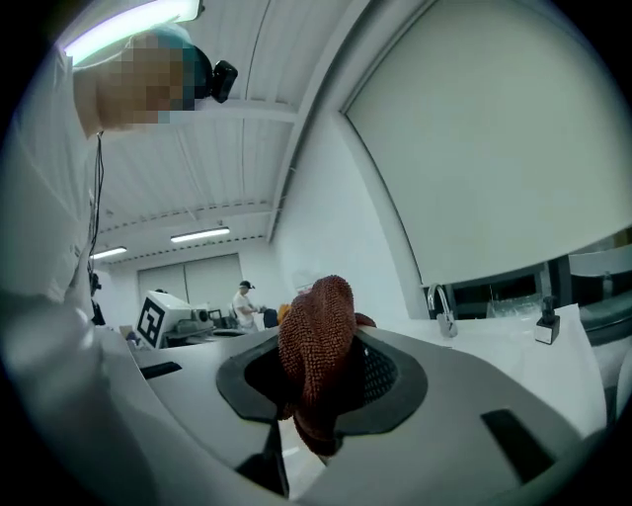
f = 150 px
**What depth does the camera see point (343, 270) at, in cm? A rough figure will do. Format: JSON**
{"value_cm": 127}

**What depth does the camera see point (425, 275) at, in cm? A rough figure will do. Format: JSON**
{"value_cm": 78}

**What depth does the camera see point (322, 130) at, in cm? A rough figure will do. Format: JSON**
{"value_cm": 121}

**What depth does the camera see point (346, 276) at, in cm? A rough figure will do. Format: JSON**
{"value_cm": 124}

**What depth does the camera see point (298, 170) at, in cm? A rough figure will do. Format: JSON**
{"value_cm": 184}

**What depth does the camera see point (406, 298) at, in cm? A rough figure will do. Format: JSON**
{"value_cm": 75}

